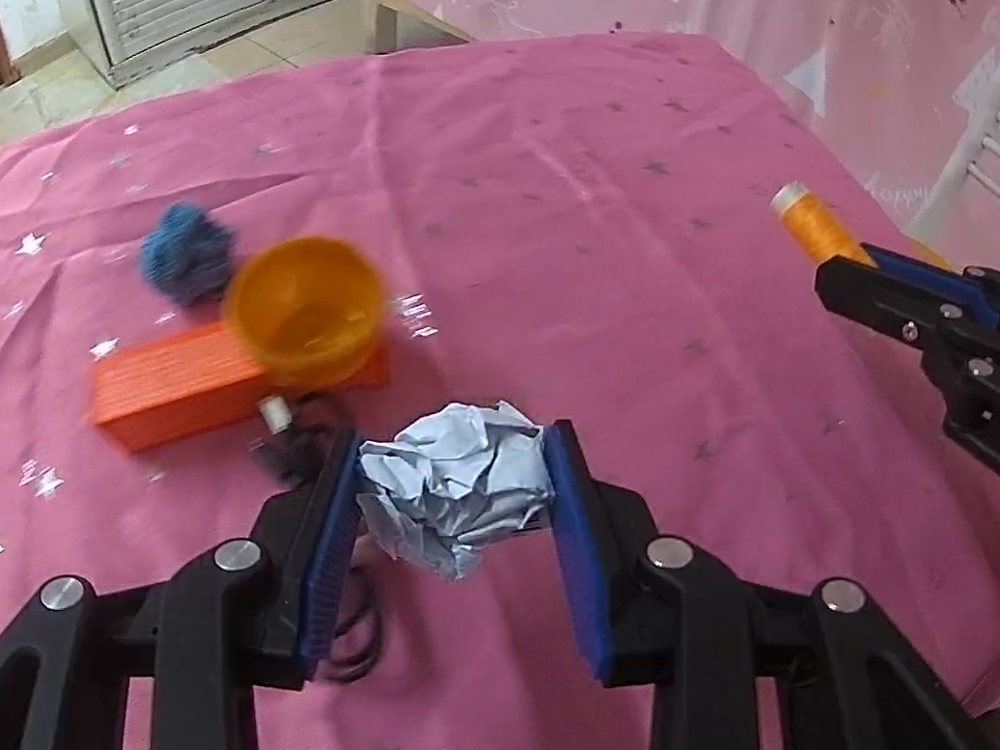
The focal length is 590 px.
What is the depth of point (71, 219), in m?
0.227
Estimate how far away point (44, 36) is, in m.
1.809
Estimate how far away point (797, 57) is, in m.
0.887
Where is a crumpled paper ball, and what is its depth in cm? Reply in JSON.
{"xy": [455, 495], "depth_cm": 10.4}
